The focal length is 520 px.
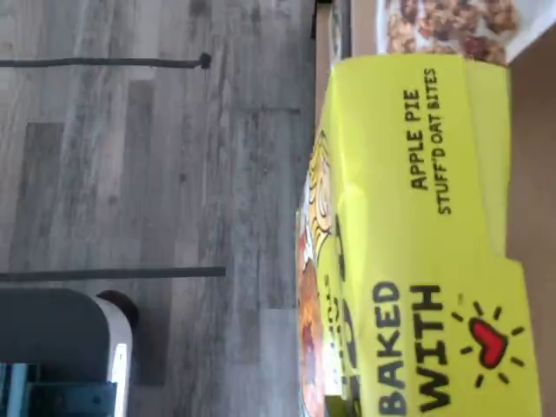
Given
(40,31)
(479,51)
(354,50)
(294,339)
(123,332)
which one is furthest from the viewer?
(40,31)

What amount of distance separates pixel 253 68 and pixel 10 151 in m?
0.537

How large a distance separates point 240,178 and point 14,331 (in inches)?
20.64

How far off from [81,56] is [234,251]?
561 millimetres

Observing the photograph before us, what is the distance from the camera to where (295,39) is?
1.157m

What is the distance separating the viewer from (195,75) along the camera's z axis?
113.7 cm

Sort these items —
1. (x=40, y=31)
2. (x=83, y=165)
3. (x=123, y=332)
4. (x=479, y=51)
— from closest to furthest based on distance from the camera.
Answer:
1. (x=479, y=51)
2. (x=123, y=332)
3. (x=83, y=165)
4. (x=40, y=31)

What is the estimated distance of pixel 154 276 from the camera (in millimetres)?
1019

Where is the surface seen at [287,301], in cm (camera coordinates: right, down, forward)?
(0.3, 16.0, 100.0)

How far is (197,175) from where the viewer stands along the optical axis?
107.3cm

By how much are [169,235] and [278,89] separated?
0.386 metres

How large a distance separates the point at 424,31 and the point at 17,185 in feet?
3.359

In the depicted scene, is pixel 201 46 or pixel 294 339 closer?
pixel 294 339

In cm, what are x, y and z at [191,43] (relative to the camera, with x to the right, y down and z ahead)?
(-20.7, -38.3, 115.9)

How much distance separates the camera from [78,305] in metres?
0.677

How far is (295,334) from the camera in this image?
0.982m

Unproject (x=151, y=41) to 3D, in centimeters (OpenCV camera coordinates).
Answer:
(-29.6, -39.0, 116.3)

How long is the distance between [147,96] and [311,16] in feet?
1.327

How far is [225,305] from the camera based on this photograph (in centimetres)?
100.0

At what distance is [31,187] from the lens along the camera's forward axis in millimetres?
1075

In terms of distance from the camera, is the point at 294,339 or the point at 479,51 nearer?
the point at 479,51

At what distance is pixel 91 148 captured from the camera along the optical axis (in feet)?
3.591

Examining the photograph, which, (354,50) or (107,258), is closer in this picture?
(354,50)
